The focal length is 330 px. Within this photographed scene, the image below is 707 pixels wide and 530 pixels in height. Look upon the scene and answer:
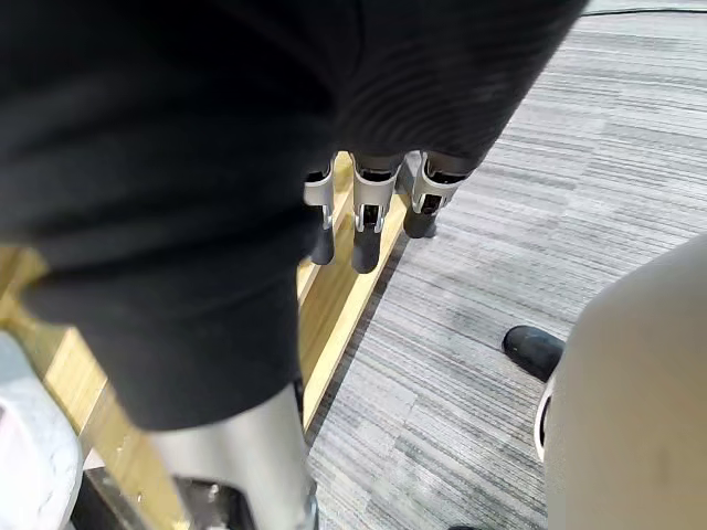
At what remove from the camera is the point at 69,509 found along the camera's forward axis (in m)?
0.230

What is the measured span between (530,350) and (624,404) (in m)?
0.394

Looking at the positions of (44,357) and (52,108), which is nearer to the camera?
(52,108)

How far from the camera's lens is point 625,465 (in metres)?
0.138

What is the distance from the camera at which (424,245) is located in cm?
63.5

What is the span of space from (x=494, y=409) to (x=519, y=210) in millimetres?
333

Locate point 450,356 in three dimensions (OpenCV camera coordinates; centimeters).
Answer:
(18.0, 13.5, 56.7)

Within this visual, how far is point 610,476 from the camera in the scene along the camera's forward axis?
0.474 ft

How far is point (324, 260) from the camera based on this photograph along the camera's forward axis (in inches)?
6.27

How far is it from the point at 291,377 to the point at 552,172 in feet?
2.130

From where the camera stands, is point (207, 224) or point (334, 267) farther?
point (334, 267)

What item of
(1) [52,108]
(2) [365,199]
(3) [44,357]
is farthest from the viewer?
(3) [44,357]

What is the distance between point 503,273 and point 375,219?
0.484 m

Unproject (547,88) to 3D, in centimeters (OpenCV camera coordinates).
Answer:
(37.0, -34.2, 60.5)

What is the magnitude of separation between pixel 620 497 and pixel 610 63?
72.2 cm

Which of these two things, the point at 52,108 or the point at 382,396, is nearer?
the point at 52,108

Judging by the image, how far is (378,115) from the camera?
6.5 cm

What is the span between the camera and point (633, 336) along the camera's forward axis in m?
0.152

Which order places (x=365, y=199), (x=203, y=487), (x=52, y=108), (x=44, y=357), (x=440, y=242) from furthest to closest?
(x=440, y=242) > (x=44, y=357) > (x=365, y=199) > (x=203, y=487) > (x=52, y=108)

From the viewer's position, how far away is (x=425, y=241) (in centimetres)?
63.8

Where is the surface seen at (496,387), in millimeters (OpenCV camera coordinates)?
(241, 174, 526)

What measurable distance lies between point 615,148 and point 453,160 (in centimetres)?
61.1

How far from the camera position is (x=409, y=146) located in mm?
81
